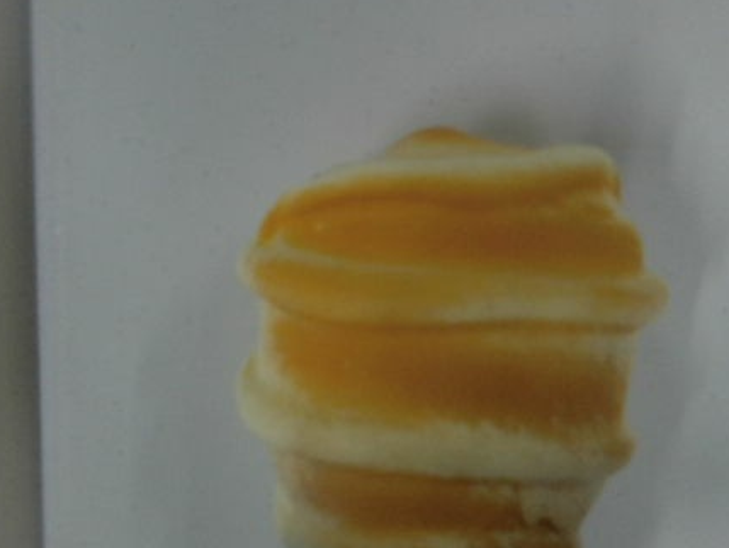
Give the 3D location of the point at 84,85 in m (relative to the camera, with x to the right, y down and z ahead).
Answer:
(-0.052, -0.035, 0.146)

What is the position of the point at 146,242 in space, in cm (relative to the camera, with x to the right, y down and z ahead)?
(-4.2, -0.6, 15.3)

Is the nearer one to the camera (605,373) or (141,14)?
(605,373)

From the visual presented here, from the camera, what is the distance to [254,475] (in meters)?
0.163

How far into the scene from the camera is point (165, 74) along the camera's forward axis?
144mm

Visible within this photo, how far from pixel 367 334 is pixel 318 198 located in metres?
0.022

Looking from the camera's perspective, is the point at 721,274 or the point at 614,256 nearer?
the point at 614,256

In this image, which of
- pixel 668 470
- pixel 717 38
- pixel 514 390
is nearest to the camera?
pixel 514 390

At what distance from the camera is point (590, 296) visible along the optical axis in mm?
114

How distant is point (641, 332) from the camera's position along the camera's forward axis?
149 mm

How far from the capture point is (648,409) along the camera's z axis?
0.153 metres

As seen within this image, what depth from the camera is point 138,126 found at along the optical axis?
0.483ft

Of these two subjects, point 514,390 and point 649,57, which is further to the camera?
point 649,57

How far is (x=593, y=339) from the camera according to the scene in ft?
0.378

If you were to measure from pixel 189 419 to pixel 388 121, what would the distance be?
0.237ft

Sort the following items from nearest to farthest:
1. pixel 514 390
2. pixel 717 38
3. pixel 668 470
1. pixel 514 390
2. pixel 717 38
3. pixel 668 470

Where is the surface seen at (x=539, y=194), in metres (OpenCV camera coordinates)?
(0.026, -0.012, 0.116)

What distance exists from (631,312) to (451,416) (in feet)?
0.105

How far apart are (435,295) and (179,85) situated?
6.7cm

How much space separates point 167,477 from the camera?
0.542ft

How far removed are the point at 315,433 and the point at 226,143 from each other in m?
0.061

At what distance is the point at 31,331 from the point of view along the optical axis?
159 millimetres

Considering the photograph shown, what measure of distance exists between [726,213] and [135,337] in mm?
115
